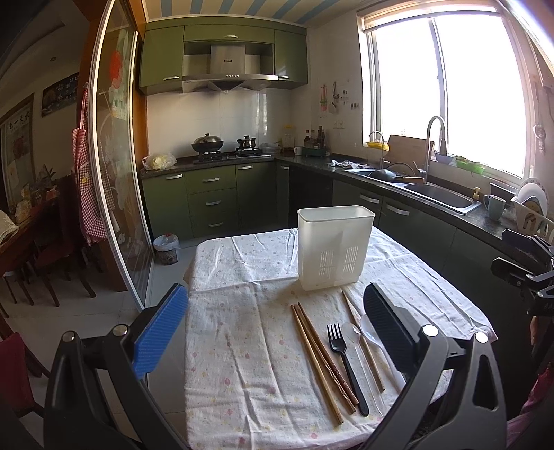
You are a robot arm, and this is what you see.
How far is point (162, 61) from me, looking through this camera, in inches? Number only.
52.8

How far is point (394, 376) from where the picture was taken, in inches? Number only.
8.8

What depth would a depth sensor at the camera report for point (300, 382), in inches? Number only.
9.5

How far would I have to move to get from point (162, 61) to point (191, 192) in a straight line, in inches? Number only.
54.1

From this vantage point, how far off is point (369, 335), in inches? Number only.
12.0

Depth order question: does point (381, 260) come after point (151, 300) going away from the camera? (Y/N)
N

